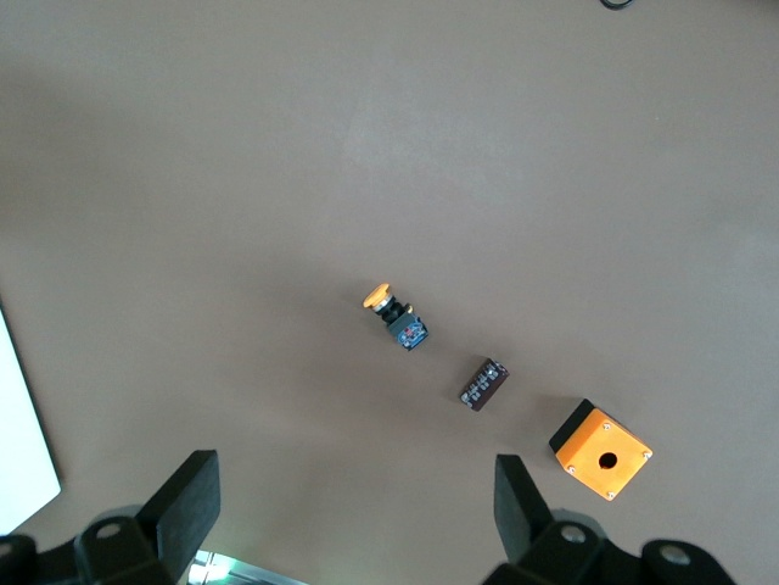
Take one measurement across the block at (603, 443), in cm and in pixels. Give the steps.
Actual span ≈ 8.0 cm
Edge pixels: (575, 477), (620, 424)
Span in pixels = sqrt((620 - 575)^2 + (477 - 424)^2) = 70 px
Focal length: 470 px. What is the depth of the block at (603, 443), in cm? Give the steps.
Depth = focal length * actual span / span in pixels = 470 * 8.0 / 70 = 53.7 cm
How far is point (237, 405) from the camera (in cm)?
60.7
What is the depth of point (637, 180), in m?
0.54
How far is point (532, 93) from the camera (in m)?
0.53
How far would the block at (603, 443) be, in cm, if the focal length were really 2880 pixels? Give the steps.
Depth = focal length * actual span / span in pixels = 2880 * 8.0 / 70 = 329.1 cm
